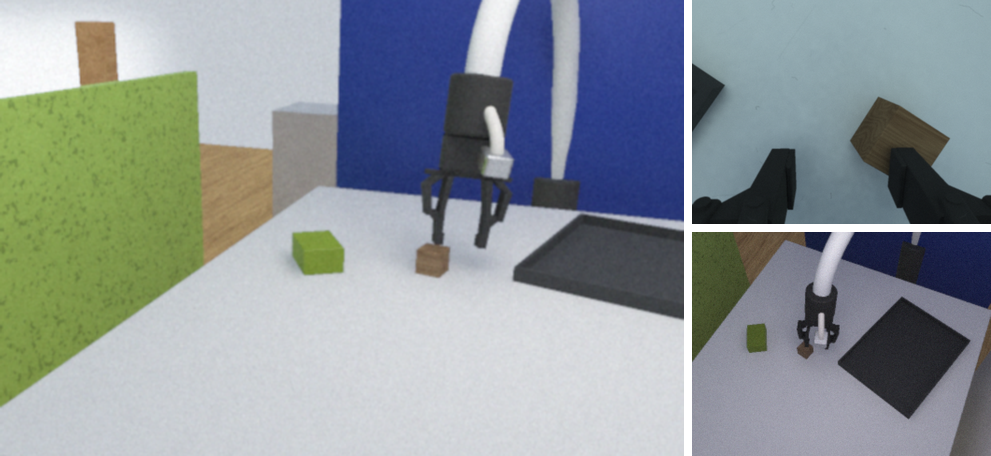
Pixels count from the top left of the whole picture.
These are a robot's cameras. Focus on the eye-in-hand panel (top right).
remaining stroke from the jaw tips to the block located at x=895, y=133: 0.6 centimeters
left or right from the jaws to the block located at x=895, y=133: right
